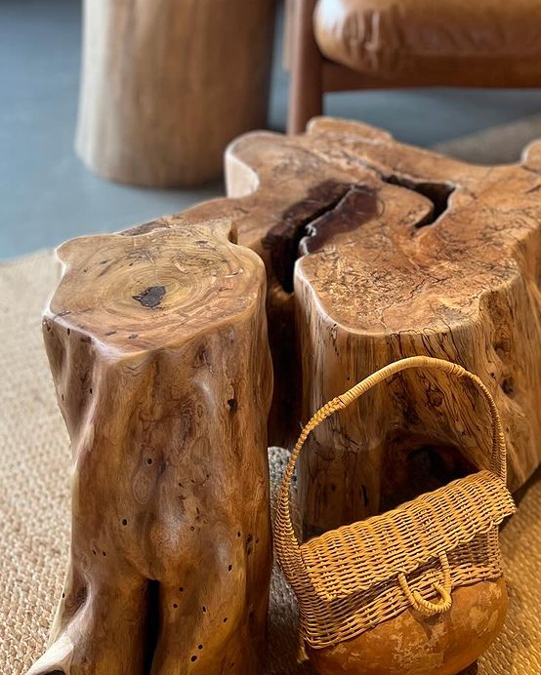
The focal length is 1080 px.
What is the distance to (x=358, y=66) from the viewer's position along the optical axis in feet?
6.57

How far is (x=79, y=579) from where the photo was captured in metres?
1.23

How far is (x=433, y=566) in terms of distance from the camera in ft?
3.97

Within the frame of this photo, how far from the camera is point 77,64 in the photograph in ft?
9.75

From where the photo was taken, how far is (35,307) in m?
2.00

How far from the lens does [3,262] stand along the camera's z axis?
2.13 m

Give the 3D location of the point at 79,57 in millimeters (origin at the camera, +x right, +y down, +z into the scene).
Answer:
(-537, -788, 3011)

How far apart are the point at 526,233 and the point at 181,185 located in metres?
1.12

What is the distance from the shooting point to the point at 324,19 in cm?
199

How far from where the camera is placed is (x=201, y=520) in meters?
1.15

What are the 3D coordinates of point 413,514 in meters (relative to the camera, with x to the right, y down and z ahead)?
(0.16, 0.20, 1.25)

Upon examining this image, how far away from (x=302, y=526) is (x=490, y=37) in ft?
3.38

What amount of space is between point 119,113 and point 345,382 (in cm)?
125

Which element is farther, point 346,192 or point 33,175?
point 33,175

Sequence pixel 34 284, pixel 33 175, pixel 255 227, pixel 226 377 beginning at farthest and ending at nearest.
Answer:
pixel 33 175 > pixel 34 284 > pixel 255 227 > pixel 226 377

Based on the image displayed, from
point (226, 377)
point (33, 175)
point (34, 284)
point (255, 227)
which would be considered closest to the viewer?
point (226, 377)

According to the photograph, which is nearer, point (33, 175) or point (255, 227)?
point (255, 227)

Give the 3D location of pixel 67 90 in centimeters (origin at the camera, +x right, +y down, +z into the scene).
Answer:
(-54, -65, 284)

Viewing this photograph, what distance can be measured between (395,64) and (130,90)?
61 cm

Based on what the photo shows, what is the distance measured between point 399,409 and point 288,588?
1.04 ft

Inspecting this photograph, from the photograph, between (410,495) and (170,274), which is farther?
(410,495)

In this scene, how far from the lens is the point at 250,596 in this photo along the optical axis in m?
1.24

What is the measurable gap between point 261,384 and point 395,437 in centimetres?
24
